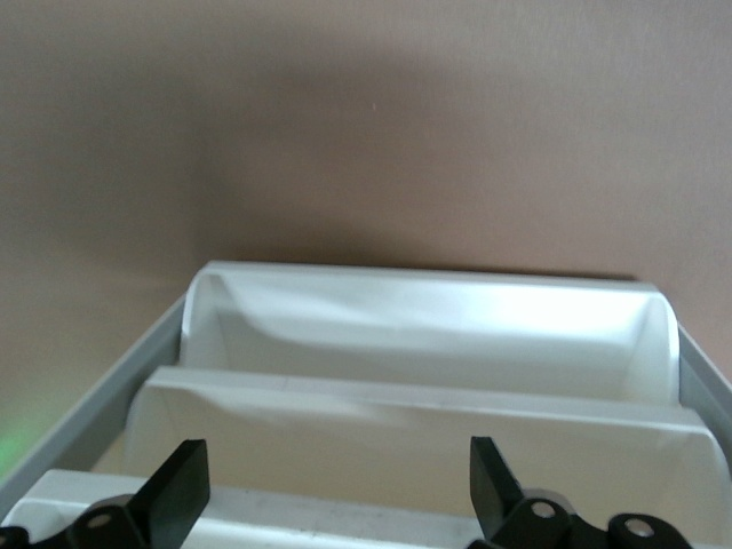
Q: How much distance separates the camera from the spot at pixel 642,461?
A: Close to 18.2 centimeters.
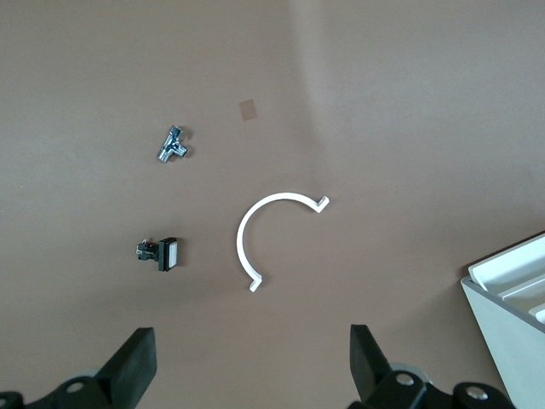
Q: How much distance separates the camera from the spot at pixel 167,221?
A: Close to 55.1 centimeters.
